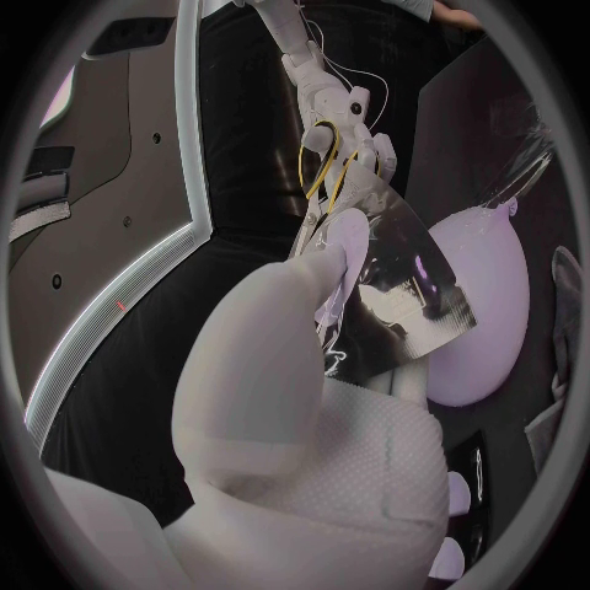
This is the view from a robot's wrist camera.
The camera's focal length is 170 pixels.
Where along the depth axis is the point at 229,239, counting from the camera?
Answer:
5.2 ft
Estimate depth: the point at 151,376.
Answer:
2.2 ft
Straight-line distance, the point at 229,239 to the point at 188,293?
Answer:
2.2 ft
